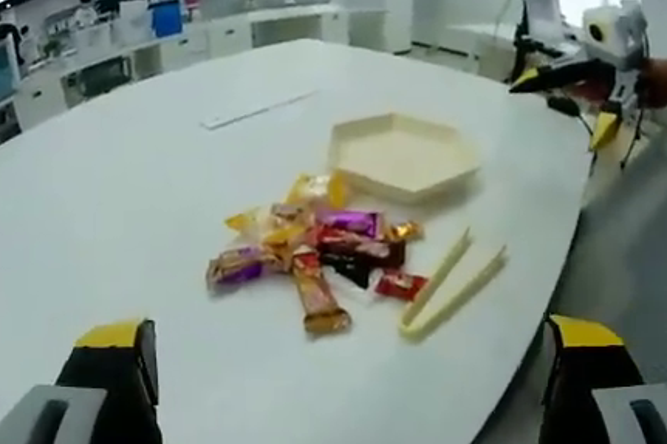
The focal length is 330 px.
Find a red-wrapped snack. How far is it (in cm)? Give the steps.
Position in the image: (401, 285)
Endpoints: (379, 279), (420, 290)
Size in pixels = sqrt((420 - 379)^2 + (290 - 279)^2) = 42 px
True size ≈ 3.7 cm
Distance from the camera = focal length * true size / size in pixels = 330 * 3.7 / 42 = 29.1 cm
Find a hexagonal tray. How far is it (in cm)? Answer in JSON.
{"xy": [404, 158], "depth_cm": 46.6}
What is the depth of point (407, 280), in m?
0.27
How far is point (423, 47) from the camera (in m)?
4.71
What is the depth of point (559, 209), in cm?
37.1
